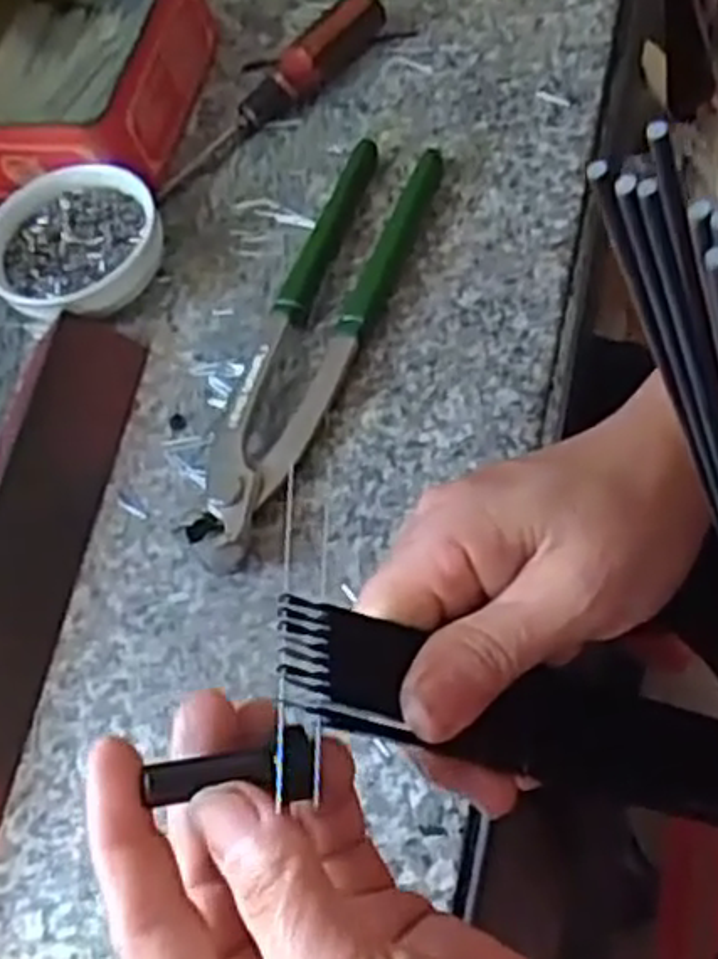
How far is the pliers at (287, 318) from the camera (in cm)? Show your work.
Edges: (435, 148), (207, 567)
Actual size across the view ≈ 18.4 cm
Size in the image = sqrt((435 - 207)^2 + (567 - 148)^2) = 477 px
Focal length ≈ 1100 px
Depth = focal length * actual size / size in the image = 1100 * 18.4 / 477 = 42.4 cm
